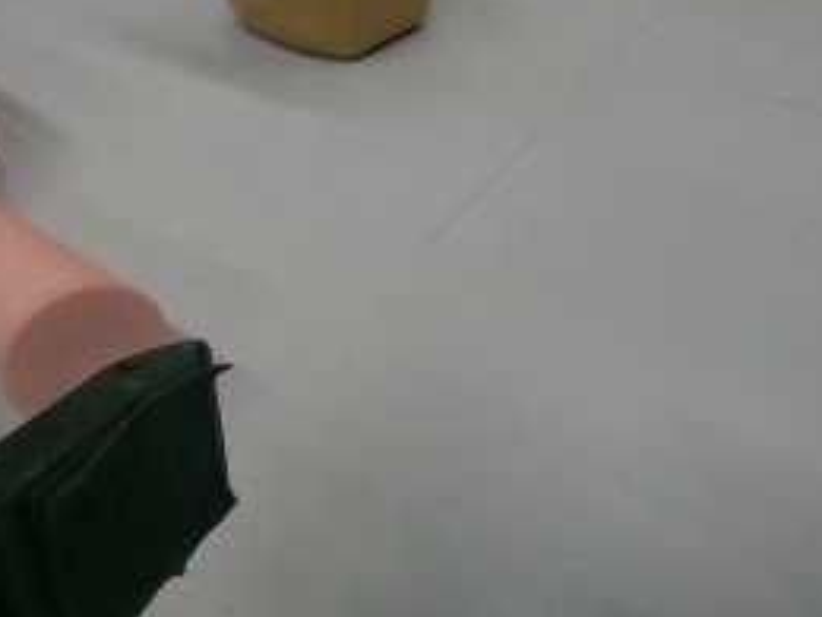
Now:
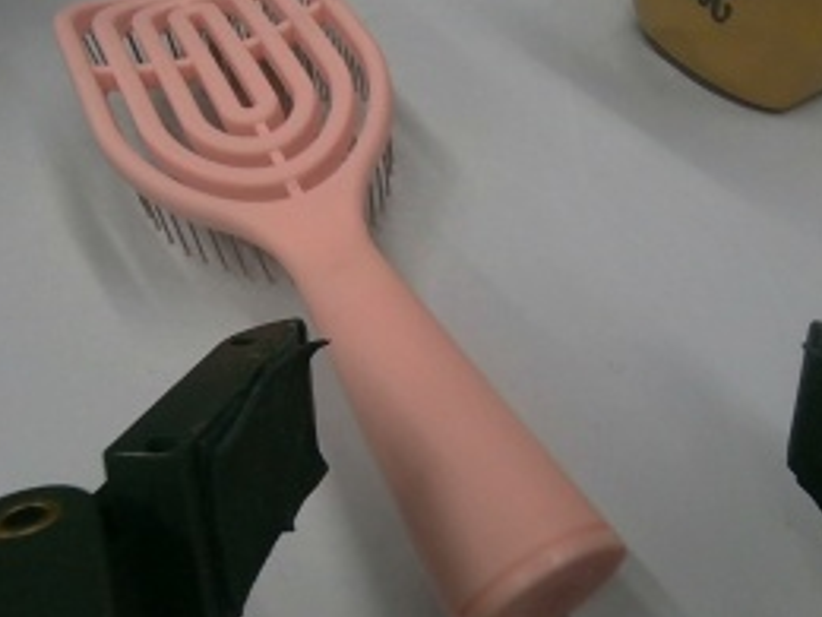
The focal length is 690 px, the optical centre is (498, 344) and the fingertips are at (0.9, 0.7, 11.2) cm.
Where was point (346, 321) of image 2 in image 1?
out of view
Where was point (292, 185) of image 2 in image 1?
out of view
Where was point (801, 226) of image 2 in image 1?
[371, 126]
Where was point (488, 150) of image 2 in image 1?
[100, 123]
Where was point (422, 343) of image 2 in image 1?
out of view
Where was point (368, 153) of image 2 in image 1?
out of view
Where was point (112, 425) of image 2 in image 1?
out of view
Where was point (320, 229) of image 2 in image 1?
out of view
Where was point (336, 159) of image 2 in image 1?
out of view
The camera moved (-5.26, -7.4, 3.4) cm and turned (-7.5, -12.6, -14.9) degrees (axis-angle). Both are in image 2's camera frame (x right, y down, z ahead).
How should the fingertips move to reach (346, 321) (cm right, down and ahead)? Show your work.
Same point in image 1: out of view, so can't triangulate
Depth: about 13.8 cm
Right of the camera = (x - centre x) * depth / focal length = (346 - 498) * 13.8 / 690 = -3.0 cm
Down from the camera = (y - centre y) * depth / focal length = (321 - 344) * 13.8 / 690 = -0.5 cm
From the fingertips = (right, down, depth) - fingertips = (-3.0, -0.5, 13.8) - (0.9, 0.7, 11.2) = (-3.9, -1.2, 2.6) cm
If I closed now, would that point be between the fingertips? no
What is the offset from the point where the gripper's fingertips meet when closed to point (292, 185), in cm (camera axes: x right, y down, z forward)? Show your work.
Same point in image 1: out of view, so can't triangulate
Depth: about 16.0 cm
Right of the camera = (x - centre x) * depth / focal length = (292 - 498) * 16.0 / 690 = -4.8 cm
Down from the camera = (y - centre y) * depth / focal length = (185 - 344) * 16.0 / 690 = -3.7 cm
From the fingertips = (right, down, depth) - fingertips = (-4.8, -3.7, 16.0) - (0.9, 0.7, 11.2) = (-5.7, -4.4, 4.8) cm
If I closed now, would that point be between the fingertips? no
